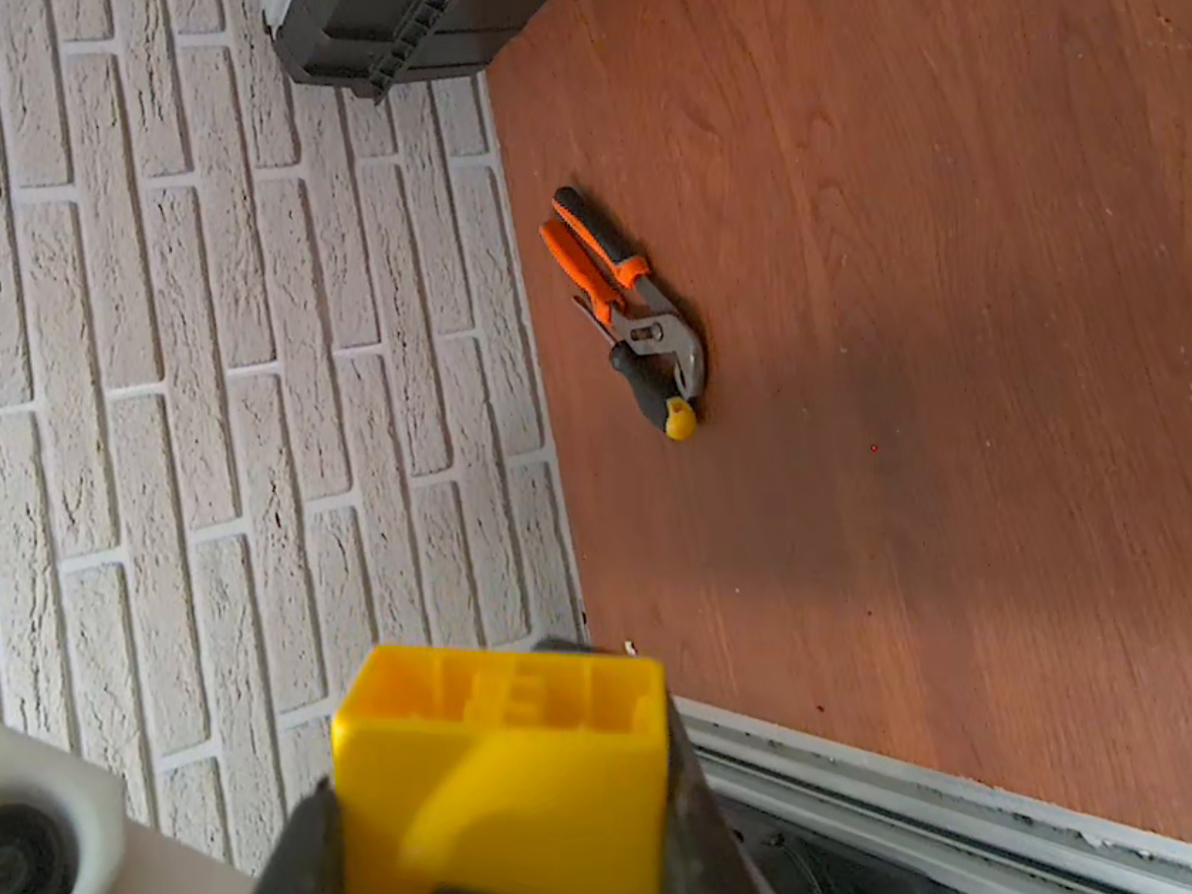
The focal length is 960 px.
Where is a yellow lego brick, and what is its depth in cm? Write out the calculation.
Pixel: (497, 759)
Opposite edges: (336, 800), (663, 815)
Size in pixels = √((663 − 336)² + (815 − 800)²) = 327 px
Physical size ≈ 3.0 cm
Depth = focal length × physical size / size in pixels = 960 × 3.0 / 327 = 8.8 cm
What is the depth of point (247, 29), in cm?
82.8
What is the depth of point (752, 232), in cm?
54.0
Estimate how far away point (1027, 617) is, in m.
0.404
